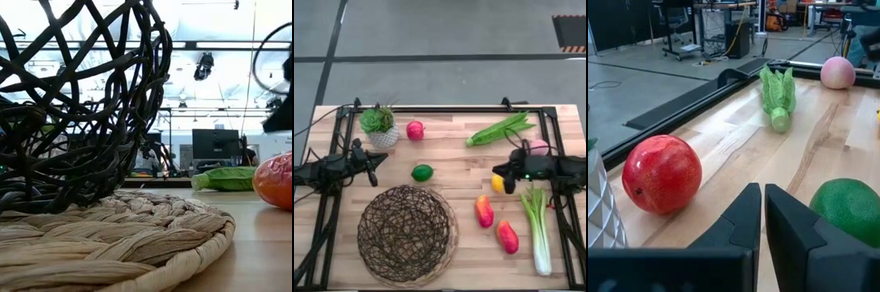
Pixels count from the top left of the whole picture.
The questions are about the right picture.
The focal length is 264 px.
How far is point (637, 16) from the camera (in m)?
5.035
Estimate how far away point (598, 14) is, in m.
4.681
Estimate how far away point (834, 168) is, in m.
0.365
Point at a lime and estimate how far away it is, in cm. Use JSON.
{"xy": [850, 212], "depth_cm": 20.8}
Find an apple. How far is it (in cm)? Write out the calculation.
Pixel: (663, 172)
Edges: (640, 208), (684, 141)
Size in pixels = √((684 − 640)² + (208 − 141)²) = 80 px
Real size ≈ 8.2 cm
Depth = focal length × real size / size in pixels = 264 × 8.2 / 80 = 27.1 cm
